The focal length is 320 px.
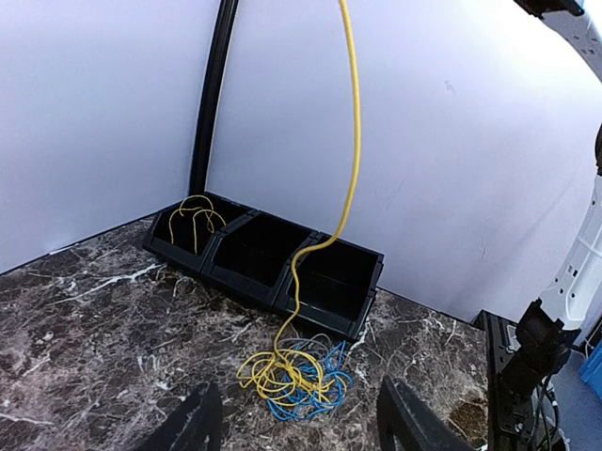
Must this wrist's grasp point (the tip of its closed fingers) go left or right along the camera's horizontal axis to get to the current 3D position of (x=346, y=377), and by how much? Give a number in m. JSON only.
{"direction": "right", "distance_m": 0.065}

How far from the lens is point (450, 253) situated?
58.2 cm

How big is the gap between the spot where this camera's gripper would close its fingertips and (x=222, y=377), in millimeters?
284

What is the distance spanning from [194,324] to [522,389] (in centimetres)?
47.4

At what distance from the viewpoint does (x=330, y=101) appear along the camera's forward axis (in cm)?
60.2

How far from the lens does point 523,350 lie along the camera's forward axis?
13.76 inches

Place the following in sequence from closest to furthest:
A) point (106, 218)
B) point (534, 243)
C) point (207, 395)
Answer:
point (207, 395), point (534, 243), point (106, 218)

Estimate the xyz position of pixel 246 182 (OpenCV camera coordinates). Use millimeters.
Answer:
(-108, -104, 746)

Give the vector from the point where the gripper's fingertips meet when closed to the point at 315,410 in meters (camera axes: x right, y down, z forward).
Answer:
(0.023, 0.151, 0.229)

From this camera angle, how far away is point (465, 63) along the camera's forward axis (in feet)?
1.531

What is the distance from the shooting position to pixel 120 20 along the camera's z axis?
16.69 inches

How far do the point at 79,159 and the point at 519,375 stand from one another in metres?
0.777

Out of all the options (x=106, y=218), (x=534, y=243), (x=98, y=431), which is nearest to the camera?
(x=98, y=431)

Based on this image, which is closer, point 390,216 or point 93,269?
point 93,269

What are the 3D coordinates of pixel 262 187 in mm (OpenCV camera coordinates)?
(-69, -90, 729)

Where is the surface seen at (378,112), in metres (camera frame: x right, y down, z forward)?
(0.160, -0.216, 0.567)

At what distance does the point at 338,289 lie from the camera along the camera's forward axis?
0.551 metres

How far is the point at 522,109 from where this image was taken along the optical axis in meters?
0.444

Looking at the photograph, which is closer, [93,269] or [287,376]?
[287,376]

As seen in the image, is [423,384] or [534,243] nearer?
[423,384]

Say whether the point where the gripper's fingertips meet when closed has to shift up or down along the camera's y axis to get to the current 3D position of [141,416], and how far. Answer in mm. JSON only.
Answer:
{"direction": "down", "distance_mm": 137}

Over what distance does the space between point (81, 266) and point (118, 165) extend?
220 millimetres

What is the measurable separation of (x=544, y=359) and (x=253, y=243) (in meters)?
0.509

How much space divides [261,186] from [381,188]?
27.1 cm

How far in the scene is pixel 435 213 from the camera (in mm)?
575

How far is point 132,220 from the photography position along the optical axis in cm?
64.7

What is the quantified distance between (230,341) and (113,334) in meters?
0.153
